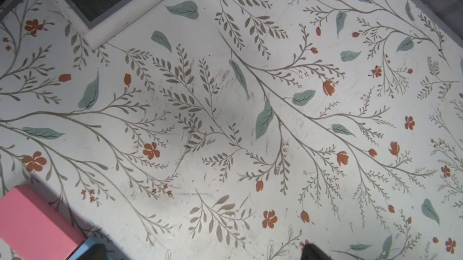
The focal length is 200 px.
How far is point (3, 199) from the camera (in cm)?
14.3
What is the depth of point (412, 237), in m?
0.230
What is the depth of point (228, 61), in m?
0.206
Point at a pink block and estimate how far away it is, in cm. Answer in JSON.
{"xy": [22, 218], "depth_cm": 14.4}
